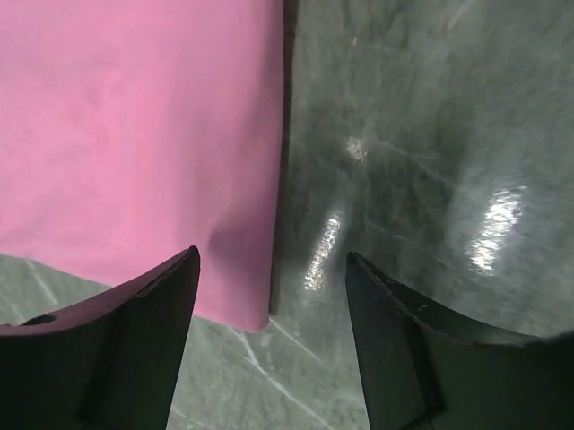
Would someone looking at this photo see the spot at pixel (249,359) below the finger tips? Yes.
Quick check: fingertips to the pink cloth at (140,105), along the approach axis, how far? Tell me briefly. 7.0 centimetres more.
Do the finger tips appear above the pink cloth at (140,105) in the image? No.
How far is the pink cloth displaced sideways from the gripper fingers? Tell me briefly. Looks like 6.7 centimetres to the left.
